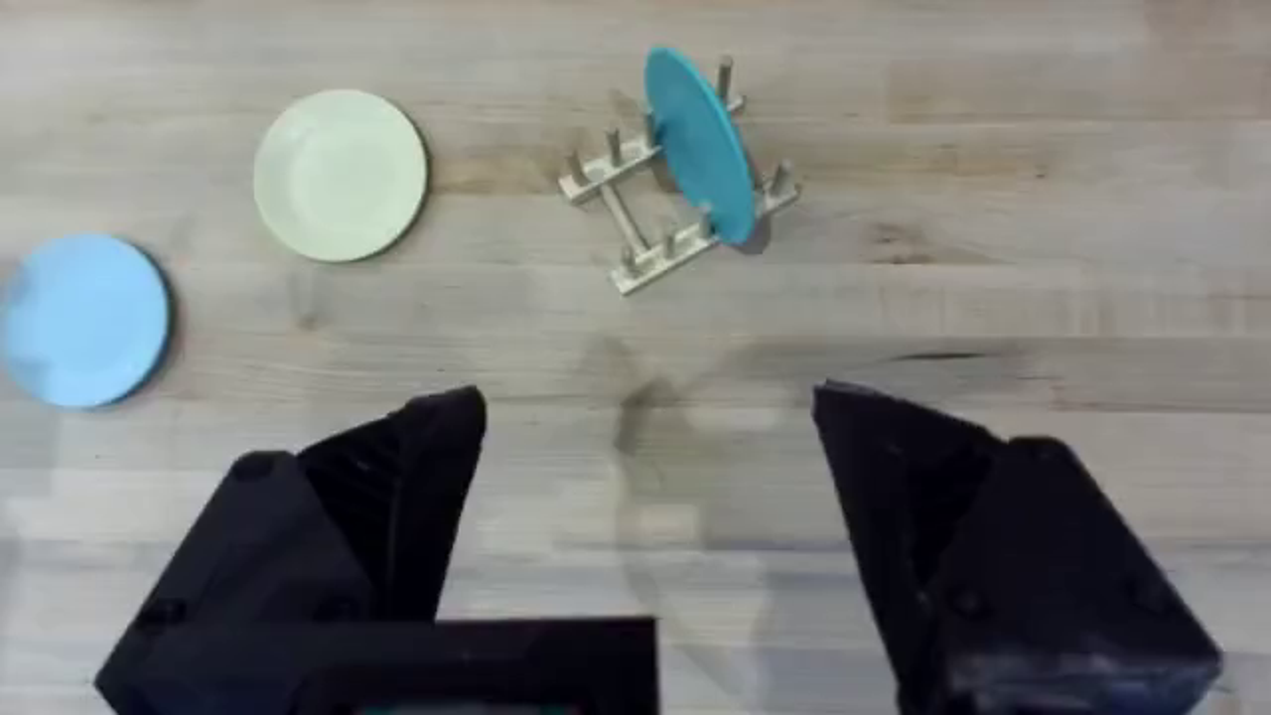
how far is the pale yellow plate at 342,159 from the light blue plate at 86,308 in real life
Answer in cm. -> 19.6 centimeters
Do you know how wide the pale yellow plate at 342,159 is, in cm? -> 11.4 centimeters
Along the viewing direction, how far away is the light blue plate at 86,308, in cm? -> 47.9 centimeters
